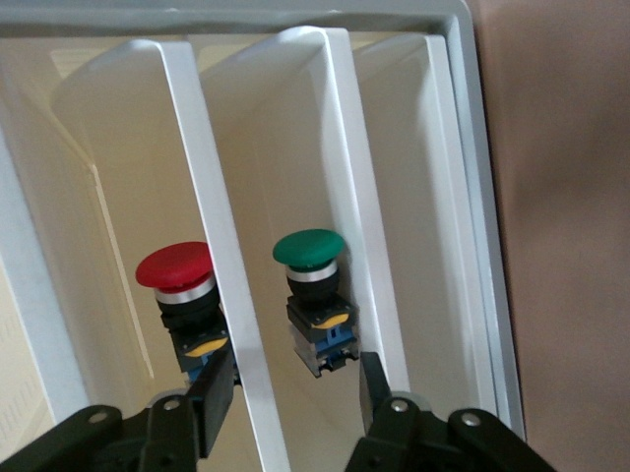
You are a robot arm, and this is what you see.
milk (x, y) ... milk not found
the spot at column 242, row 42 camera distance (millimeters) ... 176
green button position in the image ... column 314, row 290
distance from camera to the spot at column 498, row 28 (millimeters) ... 195
